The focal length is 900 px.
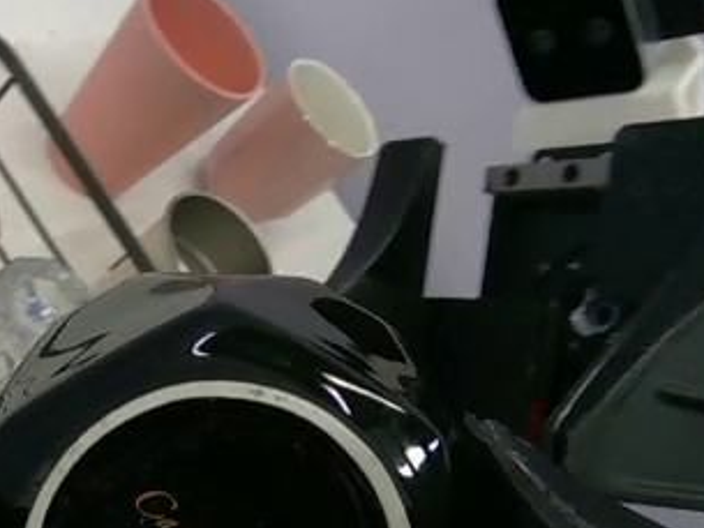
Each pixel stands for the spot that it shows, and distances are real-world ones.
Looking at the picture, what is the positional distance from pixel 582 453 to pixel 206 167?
511 mm

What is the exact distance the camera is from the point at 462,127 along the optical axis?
2.560 ft

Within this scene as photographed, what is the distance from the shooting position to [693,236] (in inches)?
8.75

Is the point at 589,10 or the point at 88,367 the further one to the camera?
the point at 589,10

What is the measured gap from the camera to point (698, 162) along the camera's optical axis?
0.767 ft

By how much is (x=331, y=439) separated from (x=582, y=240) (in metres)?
0.168

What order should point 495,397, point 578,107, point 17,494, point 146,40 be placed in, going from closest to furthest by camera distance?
point 17,494 < point 495,397 < point 578,107 < point 146,40

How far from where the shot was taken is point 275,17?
82.8cm

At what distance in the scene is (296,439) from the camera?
118 millimetres

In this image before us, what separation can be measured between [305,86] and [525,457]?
1.755 ft

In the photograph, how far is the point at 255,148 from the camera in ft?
2.025

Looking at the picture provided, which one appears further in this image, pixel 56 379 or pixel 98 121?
pixel 98 121

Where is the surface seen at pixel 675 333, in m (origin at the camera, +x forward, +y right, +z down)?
(0.194, 0.067, 0.015)

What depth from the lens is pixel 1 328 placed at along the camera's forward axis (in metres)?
0.362

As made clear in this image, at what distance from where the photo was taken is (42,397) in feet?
0.392

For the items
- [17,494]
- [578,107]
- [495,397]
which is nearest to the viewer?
[17,494]

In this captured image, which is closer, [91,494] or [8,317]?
[91,494]

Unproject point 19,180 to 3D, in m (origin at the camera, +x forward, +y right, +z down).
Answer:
(0.536, -0.202, -0.051)

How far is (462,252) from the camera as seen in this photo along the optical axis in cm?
80.4

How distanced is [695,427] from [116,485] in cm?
13.6

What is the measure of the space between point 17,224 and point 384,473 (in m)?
0.450

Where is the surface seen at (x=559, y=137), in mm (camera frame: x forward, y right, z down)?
(291, 64, -39)

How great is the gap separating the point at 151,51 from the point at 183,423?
406 mm
